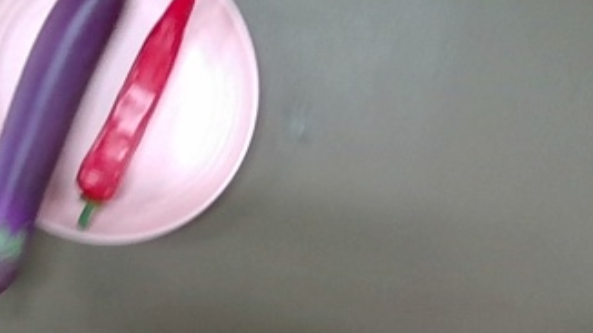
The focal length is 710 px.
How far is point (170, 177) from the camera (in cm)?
48.5
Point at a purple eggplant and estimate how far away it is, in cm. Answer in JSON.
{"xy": [73, 37], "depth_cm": 43.3}
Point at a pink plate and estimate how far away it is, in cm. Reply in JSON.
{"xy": [193, 146], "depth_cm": 48.2}
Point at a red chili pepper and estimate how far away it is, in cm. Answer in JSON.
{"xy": [100, 171], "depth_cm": 46.1}
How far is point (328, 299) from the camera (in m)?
0.51
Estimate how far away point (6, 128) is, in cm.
44.1
